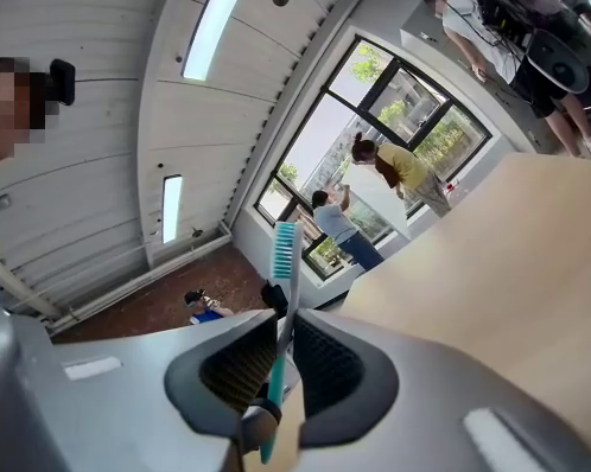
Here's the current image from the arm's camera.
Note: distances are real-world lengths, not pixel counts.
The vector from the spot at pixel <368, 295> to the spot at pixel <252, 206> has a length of 10.2 feet.
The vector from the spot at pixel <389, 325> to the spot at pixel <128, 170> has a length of 7.4 feet.
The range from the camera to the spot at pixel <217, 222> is 11.9 feet.
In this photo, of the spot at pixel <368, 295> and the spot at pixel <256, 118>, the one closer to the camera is the spot at pixel <368, 295>.
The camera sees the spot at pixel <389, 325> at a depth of 1.5 feet.
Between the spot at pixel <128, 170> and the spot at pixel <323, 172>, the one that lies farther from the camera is the spot at pixel <323, 172>.
